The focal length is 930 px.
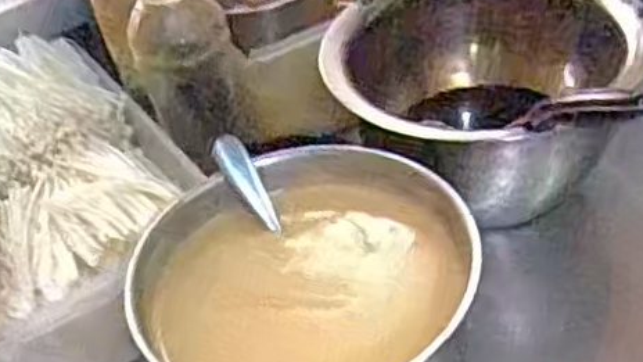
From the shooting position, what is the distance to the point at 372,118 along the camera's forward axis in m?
0.64

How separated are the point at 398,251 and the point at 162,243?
0.14m

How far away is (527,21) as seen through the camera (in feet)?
2.22

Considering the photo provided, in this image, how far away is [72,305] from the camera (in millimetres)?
570

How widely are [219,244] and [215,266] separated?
15mm

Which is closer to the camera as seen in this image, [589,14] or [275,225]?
[275,225]

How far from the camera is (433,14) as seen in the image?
2.291 ft

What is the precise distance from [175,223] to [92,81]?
22.2 cm

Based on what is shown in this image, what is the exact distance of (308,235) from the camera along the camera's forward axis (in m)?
0.58

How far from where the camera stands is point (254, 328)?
545mm

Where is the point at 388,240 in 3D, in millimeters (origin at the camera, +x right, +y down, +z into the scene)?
(41, 37, 571)

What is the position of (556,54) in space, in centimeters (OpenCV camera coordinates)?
(16.6, -8.9, 67.0)

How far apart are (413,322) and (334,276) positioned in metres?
0.06

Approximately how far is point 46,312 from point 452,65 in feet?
1.11

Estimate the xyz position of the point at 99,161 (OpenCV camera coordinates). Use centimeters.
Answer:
(-15.9, -1.4, 65.6)

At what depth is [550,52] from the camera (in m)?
0.67

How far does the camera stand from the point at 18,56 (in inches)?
29.16

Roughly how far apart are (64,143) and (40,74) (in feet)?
0.24

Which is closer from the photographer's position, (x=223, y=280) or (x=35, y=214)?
(x=223, y=280)

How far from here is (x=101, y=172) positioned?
2.094ft

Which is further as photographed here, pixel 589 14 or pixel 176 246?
pixel 589 14
